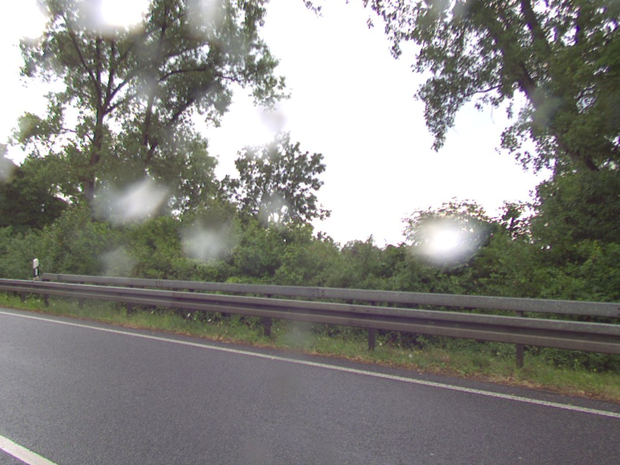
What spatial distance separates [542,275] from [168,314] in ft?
26.1

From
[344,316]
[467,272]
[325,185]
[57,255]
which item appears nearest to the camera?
[344,316]

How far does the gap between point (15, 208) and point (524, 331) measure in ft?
95.3

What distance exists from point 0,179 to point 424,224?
24518 millimetres

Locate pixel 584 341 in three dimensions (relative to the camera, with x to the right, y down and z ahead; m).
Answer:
(2.92, 1.14, 5.91)

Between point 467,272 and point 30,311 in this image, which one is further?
point 30,311

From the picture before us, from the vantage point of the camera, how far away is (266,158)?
42.2 m

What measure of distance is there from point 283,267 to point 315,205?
79.0 feet

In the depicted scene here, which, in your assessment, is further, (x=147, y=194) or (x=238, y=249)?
(x=147, y=194)

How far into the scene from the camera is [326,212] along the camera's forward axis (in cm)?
4161

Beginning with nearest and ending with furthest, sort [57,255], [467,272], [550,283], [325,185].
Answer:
[550,283], [467,272], [57,255], [325,185]

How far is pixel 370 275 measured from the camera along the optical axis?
10462 mm

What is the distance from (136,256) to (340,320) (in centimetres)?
716

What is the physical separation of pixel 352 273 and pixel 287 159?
29.4m

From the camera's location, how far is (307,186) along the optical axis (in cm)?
4131

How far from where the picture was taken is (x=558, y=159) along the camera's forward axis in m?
16.0

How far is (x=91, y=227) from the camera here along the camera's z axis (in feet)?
53.3

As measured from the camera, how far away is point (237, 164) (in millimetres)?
42688

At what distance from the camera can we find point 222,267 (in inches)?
454

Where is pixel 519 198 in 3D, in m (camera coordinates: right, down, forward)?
(4.39, -0.69, 11.55)

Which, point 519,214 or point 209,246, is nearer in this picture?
point 519,214

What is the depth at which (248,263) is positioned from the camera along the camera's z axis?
1154 centimetres

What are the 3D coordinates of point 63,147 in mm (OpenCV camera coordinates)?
(-16069, -5421, 32126)
